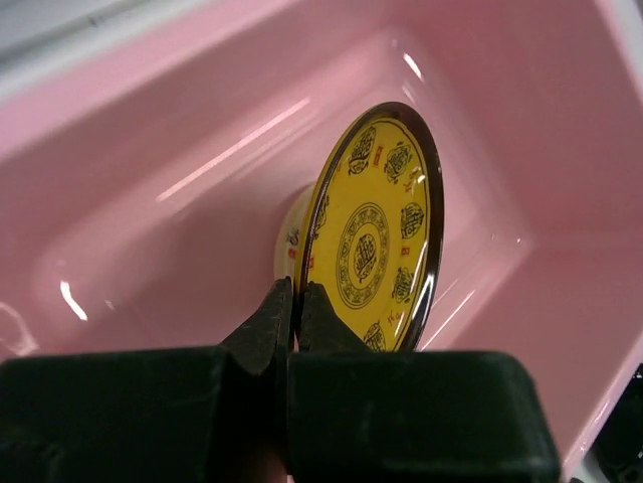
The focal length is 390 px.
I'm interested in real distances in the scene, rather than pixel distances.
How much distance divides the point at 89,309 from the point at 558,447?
11.91 inches

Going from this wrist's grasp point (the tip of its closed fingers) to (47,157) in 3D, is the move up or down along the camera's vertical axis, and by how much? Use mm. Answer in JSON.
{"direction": "up", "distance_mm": 50}

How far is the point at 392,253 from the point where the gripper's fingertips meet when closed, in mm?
74

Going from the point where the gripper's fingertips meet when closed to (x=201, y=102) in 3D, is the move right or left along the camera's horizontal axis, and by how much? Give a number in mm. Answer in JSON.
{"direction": "left", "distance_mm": 64}

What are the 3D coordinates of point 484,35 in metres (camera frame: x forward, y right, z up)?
(0.314, 0.128, 0.166)

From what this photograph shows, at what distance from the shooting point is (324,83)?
32.3 cm

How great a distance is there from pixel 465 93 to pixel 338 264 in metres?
0.261

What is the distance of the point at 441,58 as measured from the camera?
0.348 m

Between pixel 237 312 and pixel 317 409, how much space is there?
0.268 meters

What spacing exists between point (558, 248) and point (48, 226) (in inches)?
16.61

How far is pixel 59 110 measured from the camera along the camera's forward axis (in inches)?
5.08

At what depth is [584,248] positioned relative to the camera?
36.4 cm

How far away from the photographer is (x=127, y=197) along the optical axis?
0.258 m

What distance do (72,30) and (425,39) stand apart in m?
0.272

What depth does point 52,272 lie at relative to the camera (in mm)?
238

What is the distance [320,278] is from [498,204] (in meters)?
0.300

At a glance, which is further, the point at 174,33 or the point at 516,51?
the point at 516,51

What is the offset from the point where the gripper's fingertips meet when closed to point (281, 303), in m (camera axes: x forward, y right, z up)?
(-0.034, -0.006, 0.001)

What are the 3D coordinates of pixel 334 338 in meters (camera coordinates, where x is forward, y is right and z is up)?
(0.089, 0.002, -0.022)

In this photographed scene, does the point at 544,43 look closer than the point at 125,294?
No

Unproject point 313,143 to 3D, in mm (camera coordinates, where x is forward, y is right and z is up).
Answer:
(319, -9, 80)

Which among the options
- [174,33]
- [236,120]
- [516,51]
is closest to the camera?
[174,33]

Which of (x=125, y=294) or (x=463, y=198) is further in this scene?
(x=463, y=198)

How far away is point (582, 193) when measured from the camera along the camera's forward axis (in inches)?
13.57

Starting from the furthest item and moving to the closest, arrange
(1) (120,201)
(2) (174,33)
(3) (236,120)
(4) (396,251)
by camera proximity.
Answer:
(3) (236,120), (1) (120,201), (4) (396,251), (2) (174,33)

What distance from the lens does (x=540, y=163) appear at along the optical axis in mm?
354

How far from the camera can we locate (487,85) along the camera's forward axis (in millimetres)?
340
